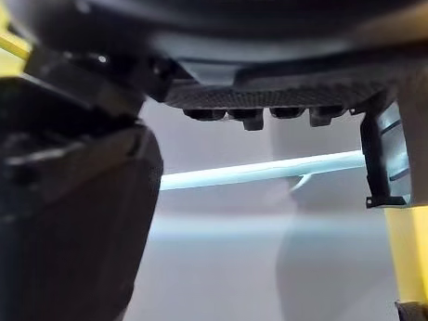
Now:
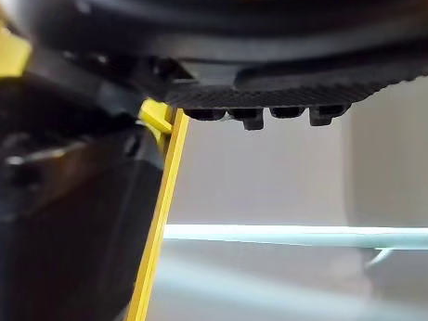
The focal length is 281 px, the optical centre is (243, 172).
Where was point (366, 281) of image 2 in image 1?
[292, 202]
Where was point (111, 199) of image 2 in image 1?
on the gripper
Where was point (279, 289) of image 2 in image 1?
[224, 221]
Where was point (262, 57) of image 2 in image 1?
on the gripper
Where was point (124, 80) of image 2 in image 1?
on the gripper
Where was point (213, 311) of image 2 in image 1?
[169, 248]
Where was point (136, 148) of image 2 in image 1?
on the gripper
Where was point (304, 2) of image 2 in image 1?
on the gripper
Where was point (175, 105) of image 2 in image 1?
on the gripper
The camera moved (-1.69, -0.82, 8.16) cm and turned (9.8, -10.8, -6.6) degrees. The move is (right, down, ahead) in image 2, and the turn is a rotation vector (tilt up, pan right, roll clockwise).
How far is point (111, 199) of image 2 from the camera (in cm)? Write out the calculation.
Match in image 1: it moves with the camera, so can't triangulate
Depth by eye: about 6.4 cm
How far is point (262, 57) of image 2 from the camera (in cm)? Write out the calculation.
Match in image 1: it moves with the camera, so can't triangulate
Depth by eye: about 5.7 cm
